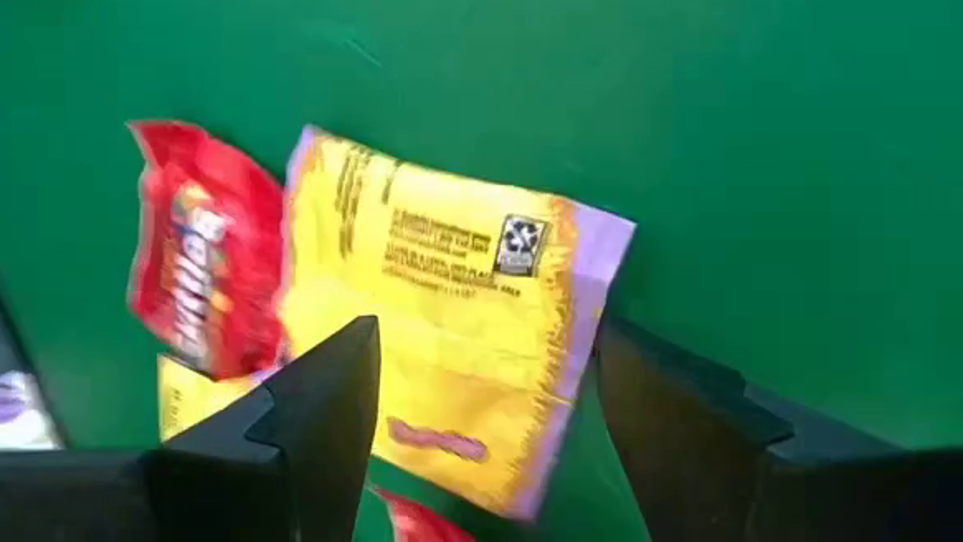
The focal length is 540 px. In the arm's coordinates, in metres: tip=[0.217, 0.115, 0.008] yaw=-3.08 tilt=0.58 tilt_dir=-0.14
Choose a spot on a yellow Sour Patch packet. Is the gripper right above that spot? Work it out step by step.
Yellow Sour Patch packet: at (476, 260)
Going straight down, the gripper lands at: (501, 333)
Offset right in the image ~ -0.005 m
Offset up in the image ~ 0.015 m
Image right, in the arm's axes = (cos(yaw), sin(yaw)) = (cos(-3.08), sin(-3.08)) = (-0.998, -0.062)
Image up, in the arm's axes = (-sin(yaw), cos(yaw)) = (0.062, -0.998)
Move = offset right * image right + offset up * image up = -0.005 * (-0.998, -0.062) + 0.015 * (0.062, -0.998) = (0.006, -0.015) m
Goal = tip + move = (0.217, 0.115) + (0.006, -0.015) = (0.223, 0.100) m
Length of the move = sqrt(0.006**2 + (-0.015)**2) = 0.016 m
Lined up (within 0.02 m)? 0.016 < 0.02, so yes
